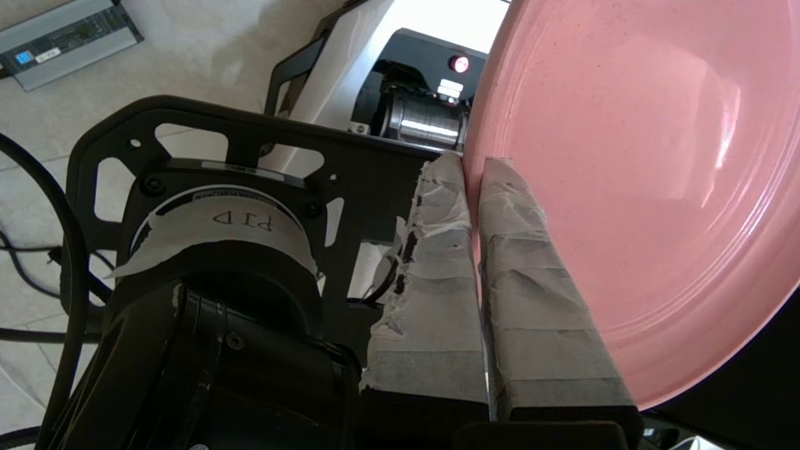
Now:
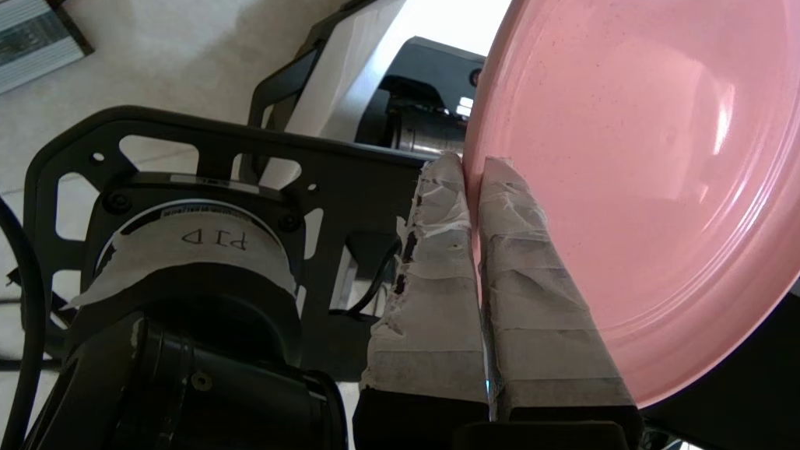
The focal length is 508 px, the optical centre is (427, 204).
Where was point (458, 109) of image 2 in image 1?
[439, 89]
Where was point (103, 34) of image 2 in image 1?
[152, 25]
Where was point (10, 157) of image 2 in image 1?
[74, 126]
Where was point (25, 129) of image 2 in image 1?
[87, 103]
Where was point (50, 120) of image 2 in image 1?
[107, 95]
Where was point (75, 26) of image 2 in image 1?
[129, 19]
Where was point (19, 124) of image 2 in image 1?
[82, 98]
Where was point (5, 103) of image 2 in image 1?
[73, 81]
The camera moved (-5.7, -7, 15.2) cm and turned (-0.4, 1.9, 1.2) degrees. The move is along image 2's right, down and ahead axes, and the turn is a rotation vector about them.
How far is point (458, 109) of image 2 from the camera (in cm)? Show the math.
In image 1: (439, 89)
Lens distortion: small
Corrected for the turn = (439, 89) rotated by (0.4, -1.9, -1.2) degrees = (420, 85)
Disparity in x = 420 - 458 = -38 px
Pixels from centre = 420 - 427 = -7 px
Depth = (focal length × move right - pixels from centre × move ahead) / disparity = (508 × (-5.7) - (-7) × 15.2) / (-38) = (-2895.6 - (-106.4)) / (-38) = -2789.2 / (-38) = 73.4 cm
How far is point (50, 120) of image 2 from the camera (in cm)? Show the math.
In image 1: (107, 95)
Lens distortion: small
Corrected for the turn = (107, 95) rotated by (0.4, -1.9, -1.2) degrees = (80, 96)
Disparity in x = 80 - 50 = 30 px
Pixels from centre = 80 - 427 = -347 px
Depth = (focal length × move right - pixels from centre × move ahead) / disparity = (508 × (-5.7) - (-347) × 15.2) / 30 = (-2895.6 - (-5274.4)) / 30 = 2378.8 / 30 = 79.3 cm
